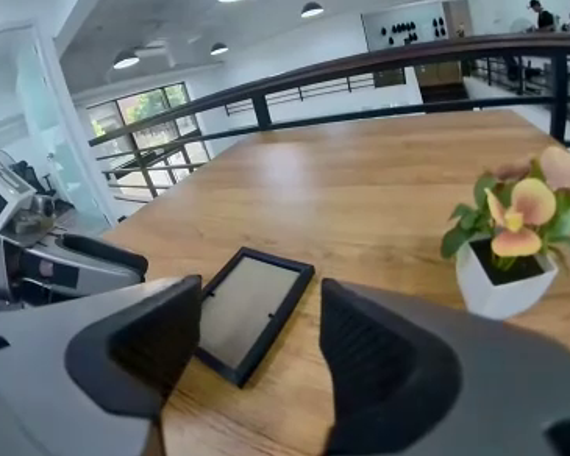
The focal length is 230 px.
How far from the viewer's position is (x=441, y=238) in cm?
28.7

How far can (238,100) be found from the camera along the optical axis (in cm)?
102.5

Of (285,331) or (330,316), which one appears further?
(285,331)

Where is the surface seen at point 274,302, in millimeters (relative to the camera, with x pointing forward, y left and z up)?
(267, 11, -82)

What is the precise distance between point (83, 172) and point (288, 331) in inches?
103.91

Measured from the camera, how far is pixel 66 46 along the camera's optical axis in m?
1.342

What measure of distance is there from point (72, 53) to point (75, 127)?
282.1 cm

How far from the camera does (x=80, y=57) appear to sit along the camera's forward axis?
2.572 m

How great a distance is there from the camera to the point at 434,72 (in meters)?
4.089

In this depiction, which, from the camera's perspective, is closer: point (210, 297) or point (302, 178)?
point (210, 297)

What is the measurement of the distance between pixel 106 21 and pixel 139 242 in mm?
4876

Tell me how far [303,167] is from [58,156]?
120.05 inches

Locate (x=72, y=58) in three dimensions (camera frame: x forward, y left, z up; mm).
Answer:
(2470, 3821, 2815)

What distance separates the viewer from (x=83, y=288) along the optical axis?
162 millimetres

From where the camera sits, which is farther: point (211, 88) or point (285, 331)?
point (211, 88)

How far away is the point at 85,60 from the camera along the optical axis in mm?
2667

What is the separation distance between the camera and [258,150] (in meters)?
0.733

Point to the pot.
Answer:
[503,294]
